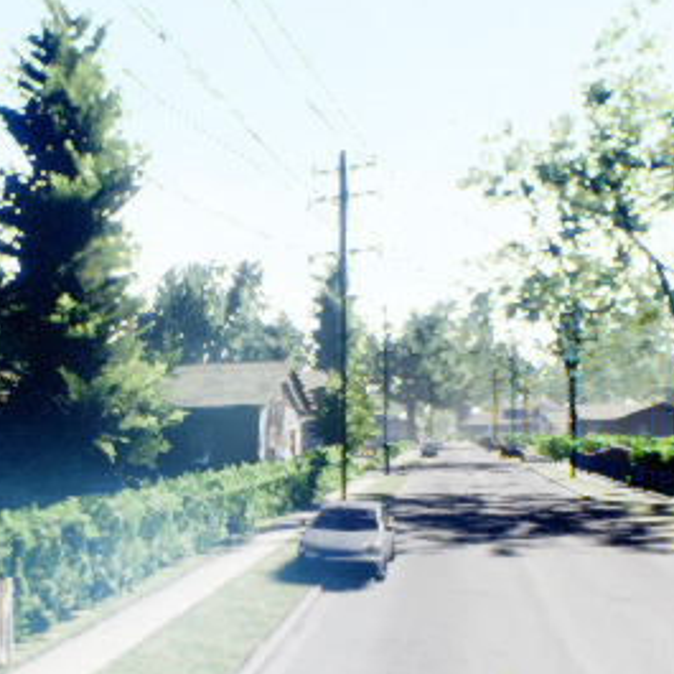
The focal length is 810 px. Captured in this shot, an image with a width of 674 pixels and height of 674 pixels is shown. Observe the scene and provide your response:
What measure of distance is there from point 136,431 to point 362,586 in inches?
647

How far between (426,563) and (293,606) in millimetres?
6674

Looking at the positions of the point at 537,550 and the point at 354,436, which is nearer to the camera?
the point at 537,550

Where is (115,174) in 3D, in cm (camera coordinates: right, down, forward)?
(-911, -646, 3345)

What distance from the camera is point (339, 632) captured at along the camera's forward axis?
13349 millimetres

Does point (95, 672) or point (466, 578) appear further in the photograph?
point (466, 578)

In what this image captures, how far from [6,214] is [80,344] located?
632 cm

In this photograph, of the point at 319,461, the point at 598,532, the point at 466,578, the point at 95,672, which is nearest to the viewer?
the point at 95,672

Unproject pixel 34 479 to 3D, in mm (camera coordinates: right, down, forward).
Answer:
(-11832, 5487, 29934)

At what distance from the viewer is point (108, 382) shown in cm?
3182

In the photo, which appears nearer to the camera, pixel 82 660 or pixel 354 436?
pixel 82 660

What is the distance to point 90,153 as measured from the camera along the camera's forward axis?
33264 millimetres

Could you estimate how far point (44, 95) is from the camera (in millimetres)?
31784

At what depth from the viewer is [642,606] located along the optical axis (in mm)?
15902

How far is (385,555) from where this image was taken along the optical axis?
711 inches

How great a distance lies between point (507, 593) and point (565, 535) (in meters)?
10.2

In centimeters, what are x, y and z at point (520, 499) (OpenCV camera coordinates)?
(845, 790, 3978)

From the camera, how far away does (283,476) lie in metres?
32.6

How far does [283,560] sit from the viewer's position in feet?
66.1

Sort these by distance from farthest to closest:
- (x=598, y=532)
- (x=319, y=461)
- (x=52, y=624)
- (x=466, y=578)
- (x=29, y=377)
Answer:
(x=319, y=461)
(x=29, y=377)
(x=598, y=532)
(x=466, y=578)
(x=52, y=624)

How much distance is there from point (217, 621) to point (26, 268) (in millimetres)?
24198

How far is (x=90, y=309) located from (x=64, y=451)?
6.53m

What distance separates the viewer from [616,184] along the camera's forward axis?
1807 inches
